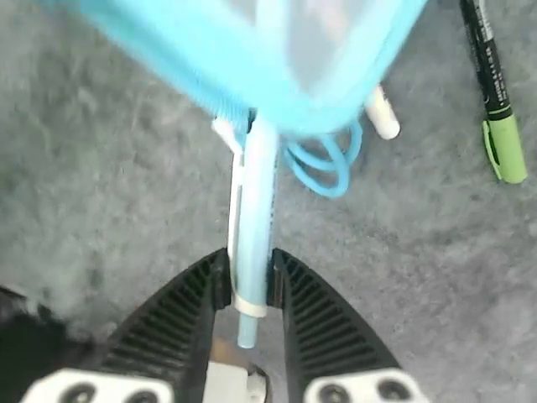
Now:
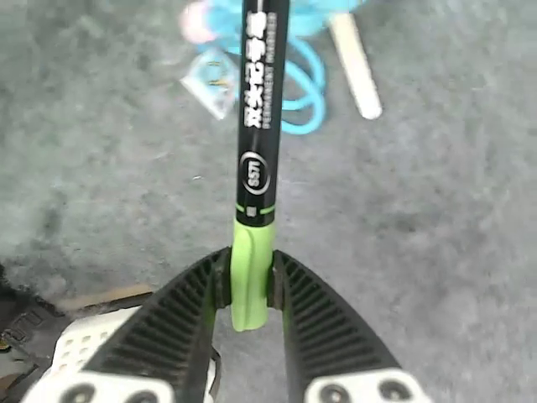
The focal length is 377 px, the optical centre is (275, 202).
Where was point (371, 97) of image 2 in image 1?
[382, 120]
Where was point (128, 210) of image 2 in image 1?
[159, 260]
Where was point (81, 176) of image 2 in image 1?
[112, 236]
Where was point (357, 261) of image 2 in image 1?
[392, 280]
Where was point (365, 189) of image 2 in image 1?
[391, 209]
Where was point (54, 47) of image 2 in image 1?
[60, 124]
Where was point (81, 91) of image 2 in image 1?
[95, 160]
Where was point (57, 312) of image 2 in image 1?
hidden
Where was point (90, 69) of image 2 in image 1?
[97, 138]
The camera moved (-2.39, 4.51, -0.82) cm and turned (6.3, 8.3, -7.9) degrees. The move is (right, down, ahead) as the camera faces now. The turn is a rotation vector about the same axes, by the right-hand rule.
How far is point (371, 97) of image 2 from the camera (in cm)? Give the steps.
Match in image 1: (382, 120)
Lens distortion: small
With the camera's turn undone = (382, 120) rotated by (-6.3, -8.3, 7.9) degrees = (331, 175)
Shift in y = 175 - 97 = 78 px
Pixels from centre = 175 - 202 = -27 px
Depth = (focal length × move down - pixels from centre × move ahead) / shift = (377 × 4.51 - (-27) × (-0.82)) / 78 = (1700.27 - 22.14) / 78 = 1678.13 / 78 = 21.5 cm
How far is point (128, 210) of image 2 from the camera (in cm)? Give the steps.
Match in image 1: (159, 260)
Lens distortion: small
With the camera's turn undone = (159, 260) rotated by (-6.3, -8.3, 7.9) degrees = (82, 286)
Shift in y = 286 - 210 = 76 px
Pixels from centre = 286 - 202 = 84 px
Depth = (focal length × move down - pixels from centre × move ahead) / shift = (377 × 4.51 - 84 × (-0.82)) / 76 = (1700.27 - (-68.88)) / 76 = 1769.15 / 76 = 23.3 cm
